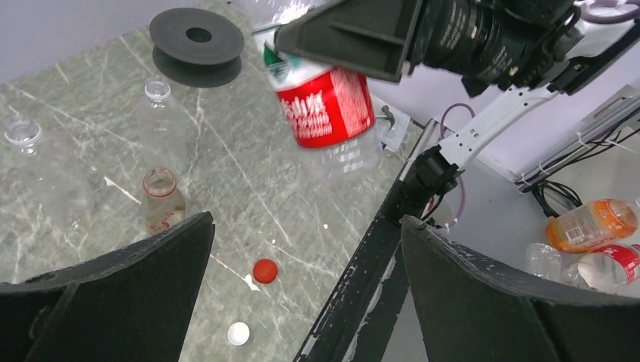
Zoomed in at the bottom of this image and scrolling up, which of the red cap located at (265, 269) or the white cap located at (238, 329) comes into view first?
The white cap.
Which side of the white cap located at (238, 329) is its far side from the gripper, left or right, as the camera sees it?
Left.
